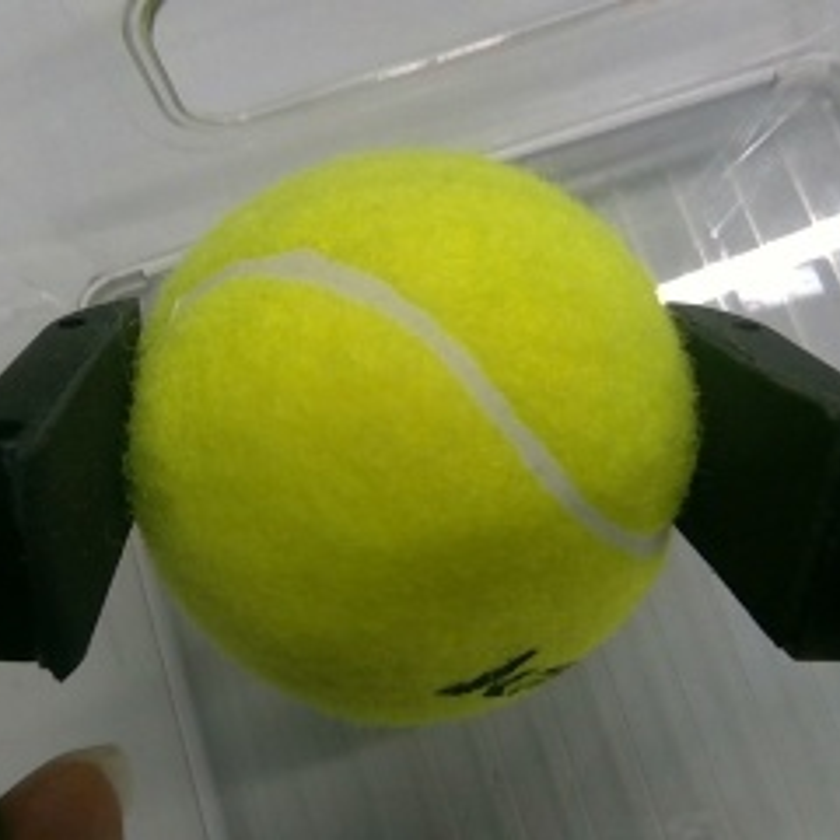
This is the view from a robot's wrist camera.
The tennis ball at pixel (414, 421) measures 7 cm across.
